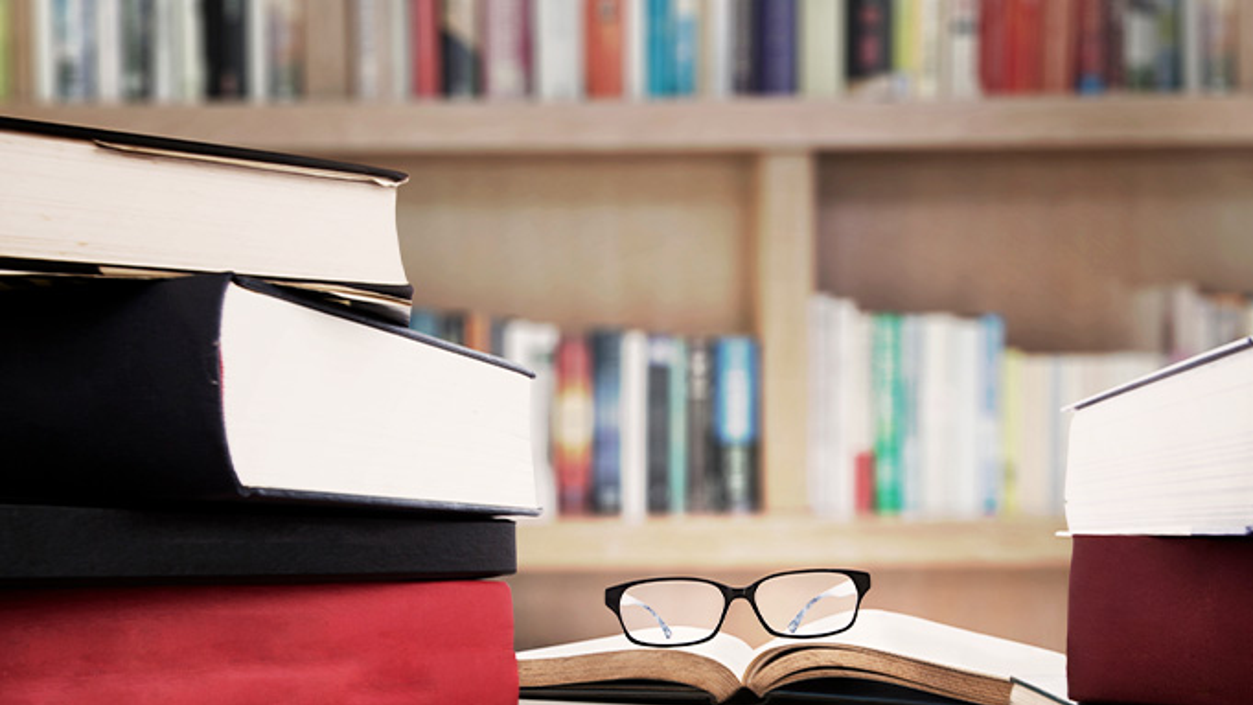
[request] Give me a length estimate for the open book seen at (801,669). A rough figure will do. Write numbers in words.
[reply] Twelve inches.
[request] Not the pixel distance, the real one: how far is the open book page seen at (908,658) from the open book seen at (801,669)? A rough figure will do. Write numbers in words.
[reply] Two inches.
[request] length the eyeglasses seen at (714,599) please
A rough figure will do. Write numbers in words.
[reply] Six inches.
